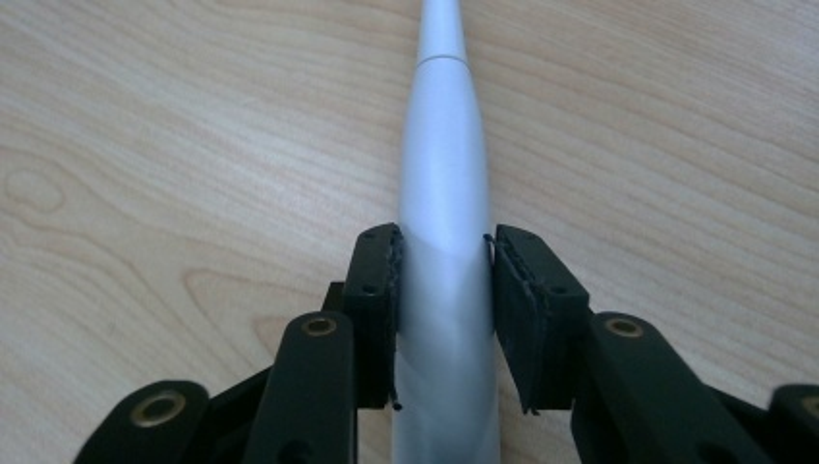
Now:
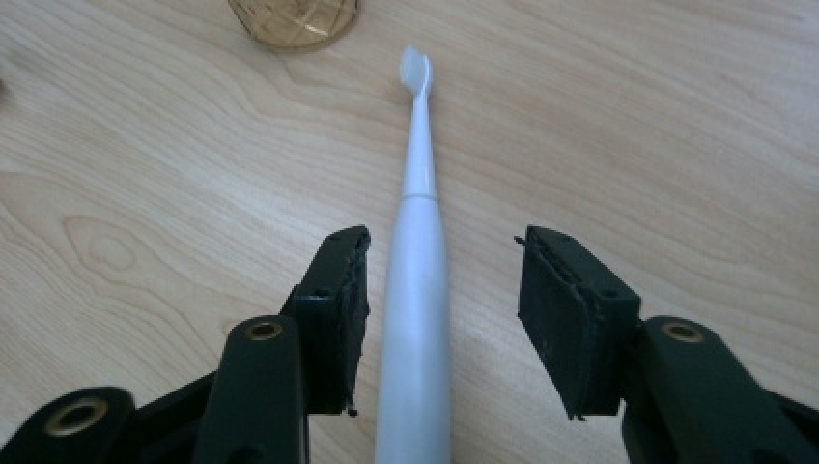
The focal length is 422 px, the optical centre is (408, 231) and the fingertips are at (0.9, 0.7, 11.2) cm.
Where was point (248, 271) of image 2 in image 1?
[213, 206]
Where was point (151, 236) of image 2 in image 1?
[85, 168]
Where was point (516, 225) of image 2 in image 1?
[562, 133]
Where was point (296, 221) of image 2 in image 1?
[273, 139]
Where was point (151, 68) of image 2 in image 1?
out of view
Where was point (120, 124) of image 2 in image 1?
[35, 25]
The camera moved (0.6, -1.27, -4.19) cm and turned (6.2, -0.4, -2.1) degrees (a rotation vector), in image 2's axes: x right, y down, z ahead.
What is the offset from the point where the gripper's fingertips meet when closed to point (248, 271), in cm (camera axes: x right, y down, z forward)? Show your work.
Match in image 1: (213, 206)
Lens distortion: small
Without the rotation = (213, 206) rotated by (-6.2, 0.4, 2.1) degrees = (217, 245)
Parallax in x = 217 − 248 = -31 px
Pixels from centre = 217 − 408 = -191 px
Depth = (focal length × move right − pixels from centre × move ahead) / parallax = (422 × 0.6 − (-191) × (-4.19)) / (-31) = (253.2 − 800.29) / (-31) = -547.09 / (-31) = 17.6 cm
Right of the camera = (x − centre x) × depth / focal length = (248 − 408) × 17.6 / 422 = -6.7 cm
Down from the camera = (y − centre y) × depth / focal length = (271 − 231) × 17.6 / 422 = 1.7 cm
Offset = (right, down, depth) − fingertips = (-6.7, 1.7, 17.6) − (0.9, 0.7, 11.2) = (-7.6, 1.0, 6.4) cm
Between the fingers? no
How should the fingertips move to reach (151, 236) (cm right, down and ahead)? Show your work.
Match in image 1: (85, 168)
Lens distortion: small
Without the rotation = (85, 168) rotated by (-6.2, 0.4, 2.1) degrees = (95, 203)
Parallax in x = 95 − 151 = -56 px
Pixels from centre = 95 − 408 = -313 px
Depth = (focal length × move right − pixels from centre × move ahead) / parallax = (422 × 0.6 − (-313) × (-4.19)) / (-56) = (253.2 − 1311.47) / (-56) = -1058.27 / (-56) = 18.9 cm
Right of the camera = (x − centre x) × depth / focal length = (151 − 408) × 18.9 / 422 = -11.5 cm
Down from the camera = (y − centre y) × depth / focal length = (236 − 231) × 18.9 / 422 = 0.2 cm
Offset = (right, down, depth) − fingertips = (-11.5, 0.2, 18.9) − (0.9, 0.7, 11.2) = (-12.4, -0.5, 7.7) cm
Between the fingers? no
